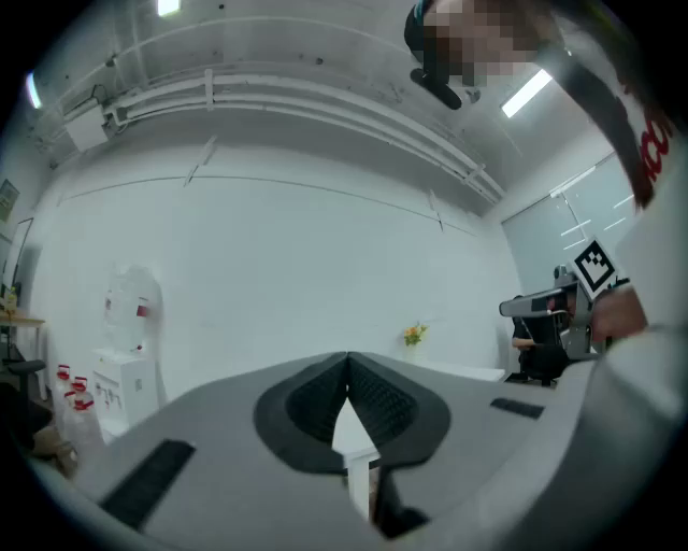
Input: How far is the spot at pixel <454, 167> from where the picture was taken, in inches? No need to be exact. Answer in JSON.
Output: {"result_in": 58}
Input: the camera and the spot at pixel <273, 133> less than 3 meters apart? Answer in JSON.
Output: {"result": true}
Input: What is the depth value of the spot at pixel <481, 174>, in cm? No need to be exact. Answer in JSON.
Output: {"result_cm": 151}
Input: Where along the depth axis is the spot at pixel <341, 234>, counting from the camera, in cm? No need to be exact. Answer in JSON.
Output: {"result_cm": 112}
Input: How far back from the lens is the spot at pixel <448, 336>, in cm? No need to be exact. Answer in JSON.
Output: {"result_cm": 120}
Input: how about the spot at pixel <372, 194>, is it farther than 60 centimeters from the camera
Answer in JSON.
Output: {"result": true}
